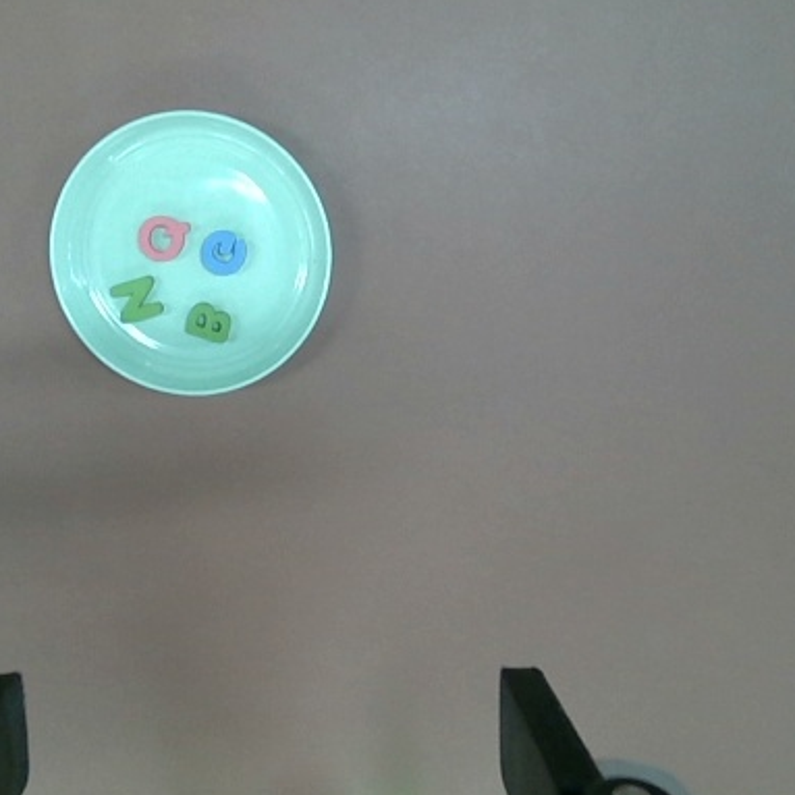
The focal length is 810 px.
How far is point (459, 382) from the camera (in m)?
0.61
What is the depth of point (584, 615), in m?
0.66
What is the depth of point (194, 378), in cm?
59.3
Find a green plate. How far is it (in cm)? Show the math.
Location: (189, 243)
Edges: (90, 152), (291, 353)
Apparent span = sqrt((291 - 90)^2 + (353 - 152)^2) = 284 px
Physical span ≈ 19.7 cm
Depth = focal length * physical span / apparent span = 810 * 19.7 / 284 = 56.2 cm
